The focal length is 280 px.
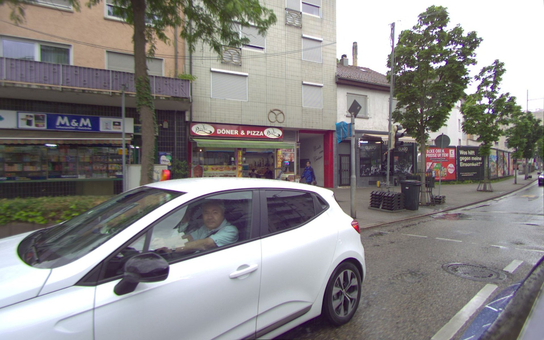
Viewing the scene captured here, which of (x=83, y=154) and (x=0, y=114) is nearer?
(x=0, y=114)

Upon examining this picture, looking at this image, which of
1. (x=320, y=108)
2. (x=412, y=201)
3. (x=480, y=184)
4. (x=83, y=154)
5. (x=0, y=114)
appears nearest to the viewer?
(x=412, y=201)

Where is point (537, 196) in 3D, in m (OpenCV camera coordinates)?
(13.91, 1.49, 14.51)

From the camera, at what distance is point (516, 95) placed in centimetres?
1647

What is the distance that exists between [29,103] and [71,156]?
2.54m

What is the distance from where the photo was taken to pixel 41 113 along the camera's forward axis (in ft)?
38.5

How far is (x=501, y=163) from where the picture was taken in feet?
89.1

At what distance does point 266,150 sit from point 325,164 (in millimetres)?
4698

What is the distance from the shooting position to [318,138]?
19.8 m

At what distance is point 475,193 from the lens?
15878 millimetres

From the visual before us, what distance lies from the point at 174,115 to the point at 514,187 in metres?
22.4

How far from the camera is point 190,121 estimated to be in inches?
563

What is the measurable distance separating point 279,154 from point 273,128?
155 centimetres

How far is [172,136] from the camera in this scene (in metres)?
14.1

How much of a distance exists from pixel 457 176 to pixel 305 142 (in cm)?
1315

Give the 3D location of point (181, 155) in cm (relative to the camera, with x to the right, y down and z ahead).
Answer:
(-441, -54, 1426)

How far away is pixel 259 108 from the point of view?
1582 cm

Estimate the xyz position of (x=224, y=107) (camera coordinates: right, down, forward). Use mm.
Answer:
(-2339, -3016, 14985)

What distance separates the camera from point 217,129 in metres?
14.9

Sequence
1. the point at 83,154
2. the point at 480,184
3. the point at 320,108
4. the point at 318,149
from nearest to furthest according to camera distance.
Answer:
1. the point at 83,154
2. the point at 320,108
3. the point at 318,149
4. the point at 480,184

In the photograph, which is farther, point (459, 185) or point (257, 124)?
point (459, 185)

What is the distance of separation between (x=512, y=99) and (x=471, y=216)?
1189cm

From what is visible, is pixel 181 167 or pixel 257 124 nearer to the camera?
pixel 181 167
